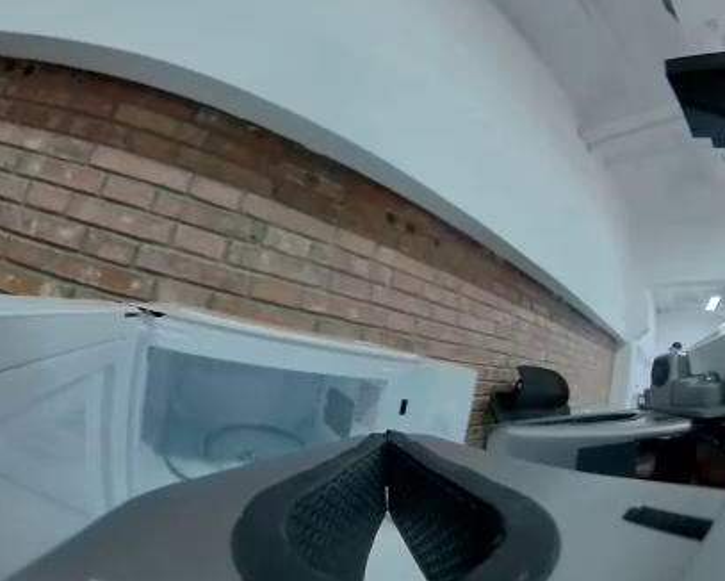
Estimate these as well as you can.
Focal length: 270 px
[request] Compared to the spot at 362,425, how much farther from the lens is the spot at 505,161? I need it in centimeters.
[reply] 51.2
[request] How far from the camera would you say the spot at 333,273 is? I need it in centimeters.
[reply] 67.4
[request] Is the camera more than 80cm away from the spot at 164,159?
[reply] nope
[request] From where the camera is, is the spot at 519,84 the more distant one compared to the spot at 611,188?
[reply] nope
[request] How far off is the spot at 519,84 from the spot at 414,316? I need it in centimeters.
[reply] 134.0
